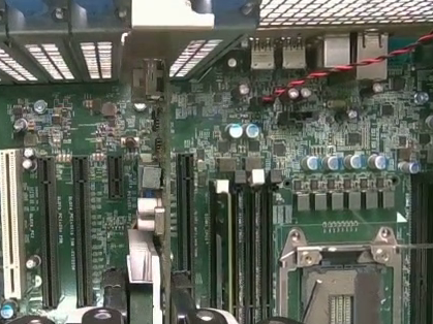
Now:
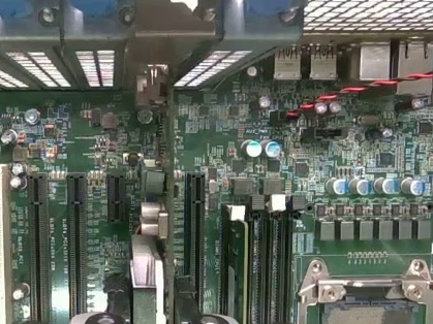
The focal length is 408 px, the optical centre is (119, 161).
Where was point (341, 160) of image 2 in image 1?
[314, 140]
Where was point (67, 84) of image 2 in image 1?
[71, 76]
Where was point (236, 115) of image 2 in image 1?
[219, 101]
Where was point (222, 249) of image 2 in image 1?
[211, 221]
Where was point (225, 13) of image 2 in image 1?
[198, 9]
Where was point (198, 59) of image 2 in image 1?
[181, 49]
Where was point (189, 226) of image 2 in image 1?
[181, 201]
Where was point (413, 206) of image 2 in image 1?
[379, 180]
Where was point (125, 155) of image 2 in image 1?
[123, 139]
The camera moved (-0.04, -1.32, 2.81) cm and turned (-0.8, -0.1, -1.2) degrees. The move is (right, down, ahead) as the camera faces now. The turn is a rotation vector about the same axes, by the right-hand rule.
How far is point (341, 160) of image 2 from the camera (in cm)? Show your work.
In image 1: (314, 140)
Lens distortion: small
Corrected for the turn = (314, 140) rotated by (0.8, 0.1, 1.2) degrees = (315, 138)
Shift in x = 315 - 341 = -26 px
Pixels from centre = 315 - 119 = 196 px
Depth = (focal length · move right - pixels from centre · move ahead) / shift = (408 · (-0.04) - 196 · 2.81) / (-26) = (-16.32 - 550.76) / (-26) = -567.08 / (-26) = 21.8 cm
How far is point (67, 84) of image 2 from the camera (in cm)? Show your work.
In image 1: (71, 76)
Lens distortion: small
Corrected for the turn = (71, 76) rotated by (0.8, 0.1, 1.2) degrees = (73, 69)
Shift in y = 69 - 84 = -15 px
Pixels from centre = 69 - 161 = -92 px
Depth = (focal length · move down - pixels from centre · move ahead) / shift = (408 · (-1.32) - (-92) · 2.81) / (-15) = (-538.56 - (-258.52)) / (-15) = -280.04 / (-15) = 18.7 cm
